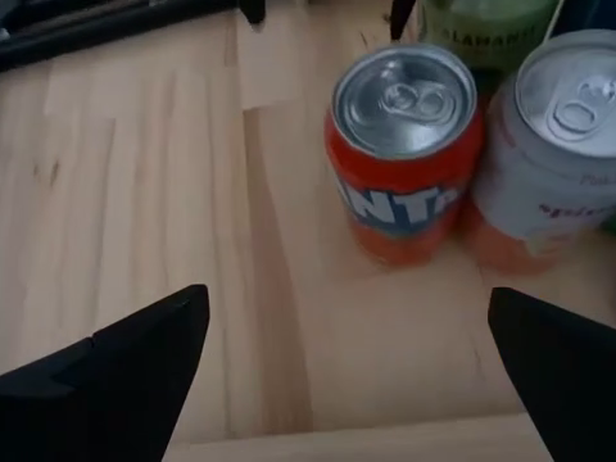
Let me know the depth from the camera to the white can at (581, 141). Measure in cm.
14.0
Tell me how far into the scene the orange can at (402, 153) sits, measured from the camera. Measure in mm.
150
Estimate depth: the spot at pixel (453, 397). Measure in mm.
222
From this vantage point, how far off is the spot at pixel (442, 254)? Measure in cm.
25.2
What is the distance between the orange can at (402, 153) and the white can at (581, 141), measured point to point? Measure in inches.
2.4
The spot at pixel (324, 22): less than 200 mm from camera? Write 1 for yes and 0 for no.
0
